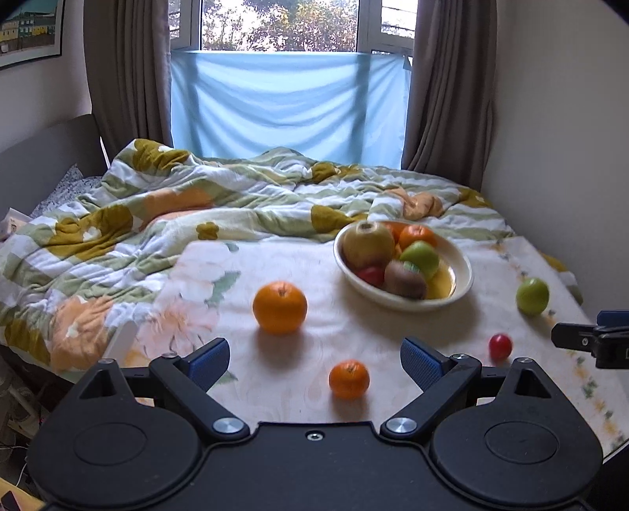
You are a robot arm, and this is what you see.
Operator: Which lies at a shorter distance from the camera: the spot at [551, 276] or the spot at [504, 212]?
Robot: the spot at [551, 276]
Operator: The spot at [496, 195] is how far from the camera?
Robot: roughly 120.4 cm
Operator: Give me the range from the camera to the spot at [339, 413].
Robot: roughly 24.2 cm
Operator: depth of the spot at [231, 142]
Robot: roughly 146.3 cm
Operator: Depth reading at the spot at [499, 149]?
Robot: roughly 112.7 cm
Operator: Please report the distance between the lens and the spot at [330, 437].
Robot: roughly 5.9 cm
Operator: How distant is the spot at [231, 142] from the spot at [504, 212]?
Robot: roughly 145.5 cm
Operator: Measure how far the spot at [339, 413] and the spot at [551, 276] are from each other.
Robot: roughly 45.3 cm
